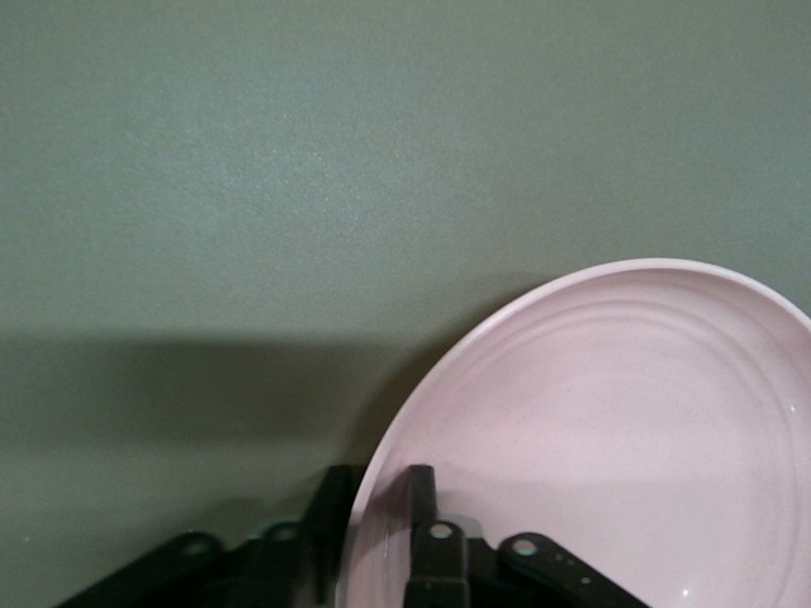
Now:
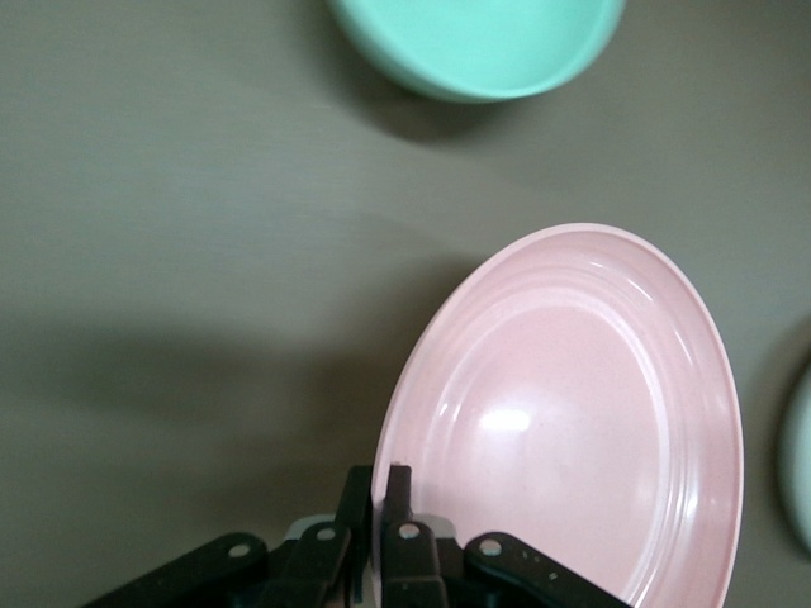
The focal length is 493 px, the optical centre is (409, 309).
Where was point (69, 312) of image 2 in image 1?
[482, 141]
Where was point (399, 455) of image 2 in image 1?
moved
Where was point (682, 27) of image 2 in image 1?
out of view
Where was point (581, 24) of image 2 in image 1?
out of view
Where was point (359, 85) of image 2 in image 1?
out of view
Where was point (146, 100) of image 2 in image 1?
out of view
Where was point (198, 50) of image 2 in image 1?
out of view
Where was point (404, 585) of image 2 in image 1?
on the gripper
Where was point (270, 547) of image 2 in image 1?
on the gripper
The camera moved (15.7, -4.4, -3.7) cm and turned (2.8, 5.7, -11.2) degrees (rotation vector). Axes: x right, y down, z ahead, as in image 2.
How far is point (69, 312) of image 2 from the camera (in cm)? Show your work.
Same point in image 1: (482, 141)
Lens distortion: small
With the camera's turn undone = (482, 141) rotated by (-2.8, -5.7, 11.2) degrees = (460, 181)
Disparity in x = 460 − 69 = 391 px
Pixels from centre = 460 − 409 = 51 px
Depth = (focal length × move right − pixels from centre × move ahead) / disparity = (493 × 15.7 − 51 × (-3.7)) / 391 = (7740.1 − (-188.7)) / 391 = 7928.8 / 391 = 20.3 cm
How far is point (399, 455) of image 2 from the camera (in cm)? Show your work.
Same point in image 1: it moved, so can't triangulate
Depth by eye ≈ 15.6 cm
